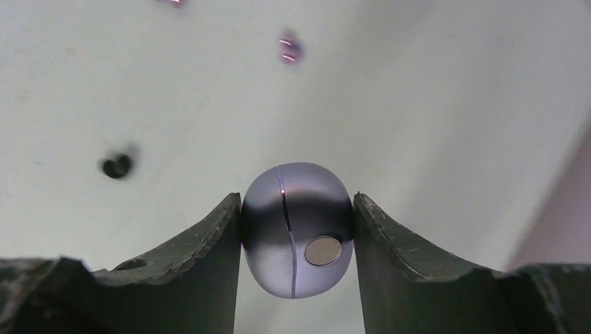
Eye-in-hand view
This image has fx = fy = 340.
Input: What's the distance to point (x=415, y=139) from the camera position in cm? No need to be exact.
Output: Roughly 39cm.
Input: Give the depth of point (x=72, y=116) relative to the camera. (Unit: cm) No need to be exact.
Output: Roughly 30cm.
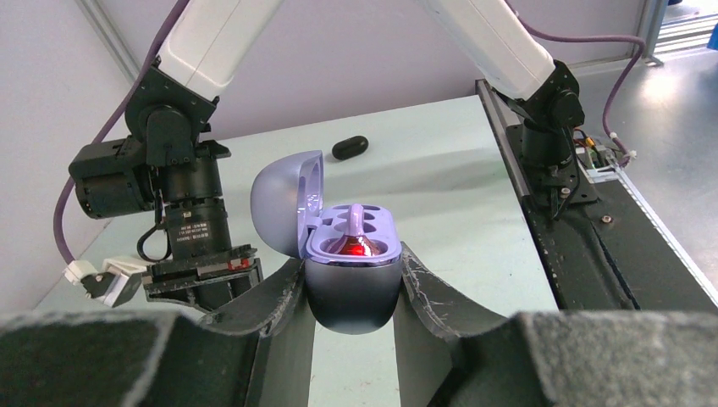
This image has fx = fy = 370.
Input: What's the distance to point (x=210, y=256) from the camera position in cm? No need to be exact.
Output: Roughly 34cm.
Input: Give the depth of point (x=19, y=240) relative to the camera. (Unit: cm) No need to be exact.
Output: Roughly 55cm.
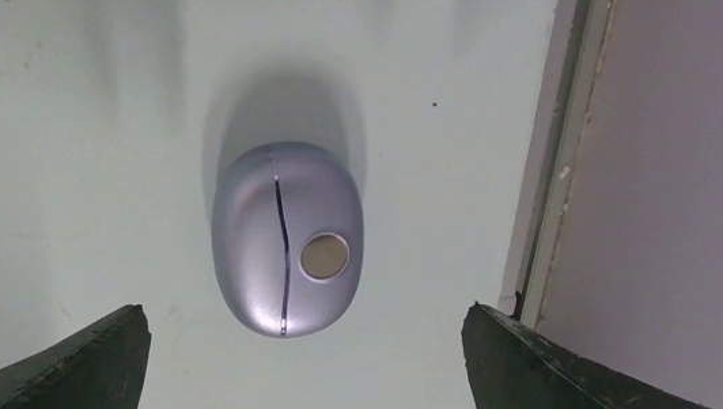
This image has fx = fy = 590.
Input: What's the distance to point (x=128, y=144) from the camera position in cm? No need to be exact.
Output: Roughly 17cm.
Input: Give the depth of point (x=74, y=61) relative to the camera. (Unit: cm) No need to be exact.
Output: Roughly 16cm.
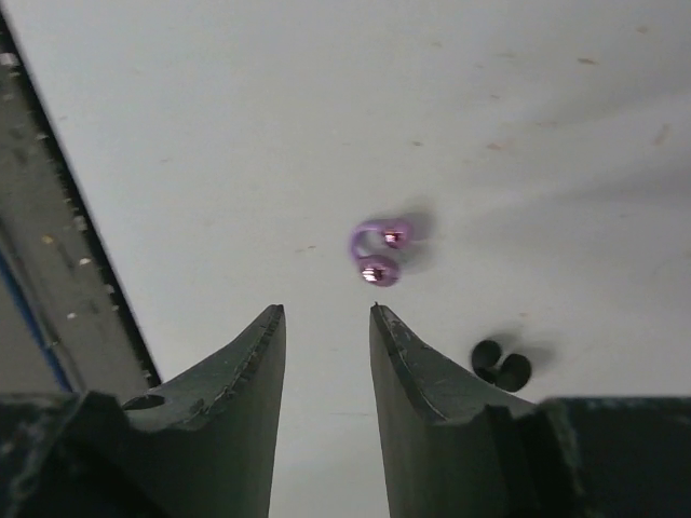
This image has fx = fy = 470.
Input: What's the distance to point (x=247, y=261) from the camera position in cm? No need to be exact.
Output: Roughly 22cm.
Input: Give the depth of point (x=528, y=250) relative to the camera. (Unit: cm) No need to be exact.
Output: Roughly 19cm.
